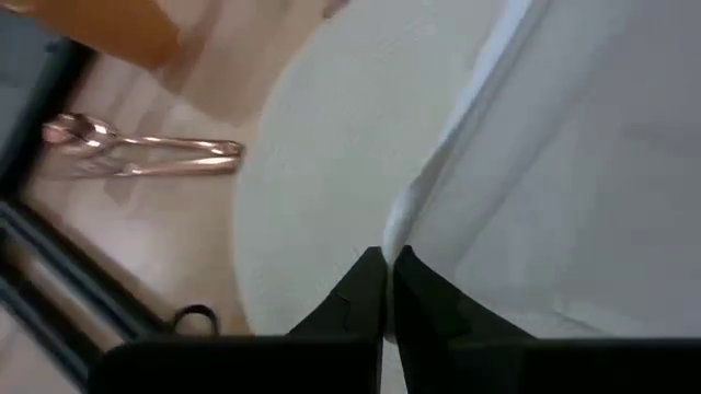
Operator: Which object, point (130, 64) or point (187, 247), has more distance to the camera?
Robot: point (130, 64)
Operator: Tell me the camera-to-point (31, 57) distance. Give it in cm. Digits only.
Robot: 38.2
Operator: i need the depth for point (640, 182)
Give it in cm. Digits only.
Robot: 22.3
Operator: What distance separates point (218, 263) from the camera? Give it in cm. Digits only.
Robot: 28.5
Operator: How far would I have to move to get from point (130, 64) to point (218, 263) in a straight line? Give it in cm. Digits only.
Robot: 22.3
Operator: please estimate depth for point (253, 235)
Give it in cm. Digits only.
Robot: 27.7
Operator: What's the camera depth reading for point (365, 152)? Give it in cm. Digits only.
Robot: 25.8
